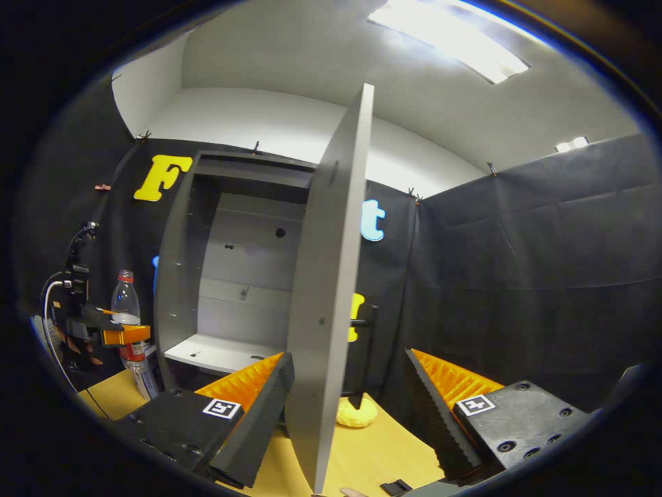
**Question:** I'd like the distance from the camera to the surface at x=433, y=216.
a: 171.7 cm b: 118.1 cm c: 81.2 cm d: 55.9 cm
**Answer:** b: 118.1 cm

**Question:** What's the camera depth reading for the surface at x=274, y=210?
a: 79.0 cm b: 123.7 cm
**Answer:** a: 79.0 cm

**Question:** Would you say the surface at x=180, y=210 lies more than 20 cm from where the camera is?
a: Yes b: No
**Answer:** a: Yes

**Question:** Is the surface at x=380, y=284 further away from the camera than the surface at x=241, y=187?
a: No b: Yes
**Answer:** b: Yes

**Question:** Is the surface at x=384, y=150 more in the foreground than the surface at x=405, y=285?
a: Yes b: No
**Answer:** b: No

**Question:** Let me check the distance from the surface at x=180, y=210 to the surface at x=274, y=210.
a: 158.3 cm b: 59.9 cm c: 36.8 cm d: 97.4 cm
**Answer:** c: 36.8 cm

